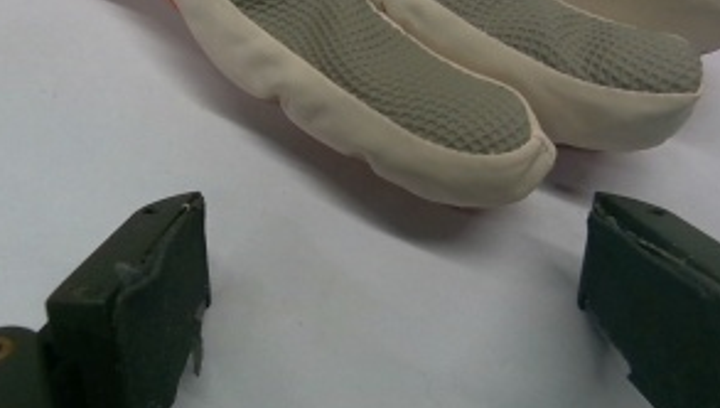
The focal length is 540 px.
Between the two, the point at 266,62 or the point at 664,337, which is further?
the point at 266,62

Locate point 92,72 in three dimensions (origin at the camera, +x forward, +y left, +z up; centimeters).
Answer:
(14.2, 7.3, 3.6)

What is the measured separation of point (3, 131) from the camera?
13.2 cm

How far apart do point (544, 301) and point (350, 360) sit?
46mm

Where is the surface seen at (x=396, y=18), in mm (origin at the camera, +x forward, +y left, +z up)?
(121, -8, 42)

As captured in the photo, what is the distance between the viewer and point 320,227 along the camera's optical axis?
4.98 inches

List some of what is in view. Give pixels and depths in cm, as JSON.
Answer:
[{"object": "grey-palmed glove", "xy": [421, 38], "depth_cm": 12.1}]

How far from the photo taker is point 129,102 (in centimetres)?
13.9

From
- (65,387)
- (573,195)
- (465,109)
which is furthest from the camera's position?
(573,195)

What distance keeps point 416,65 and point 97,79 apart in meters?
0.087

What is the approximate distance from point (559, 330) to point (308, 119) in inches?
2.87

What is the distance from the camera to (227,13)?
0.121 meters

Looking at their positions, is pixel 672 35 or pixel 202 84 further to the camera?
pixel 202 84

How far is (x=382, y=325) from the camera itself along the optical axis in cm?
11.7

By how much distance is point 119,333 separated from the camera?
0.204 feet

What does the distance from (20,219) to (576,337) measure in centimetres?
12.9

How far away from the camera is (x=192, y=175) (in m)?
0.130

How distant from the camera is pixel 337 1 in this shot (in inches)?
4.72
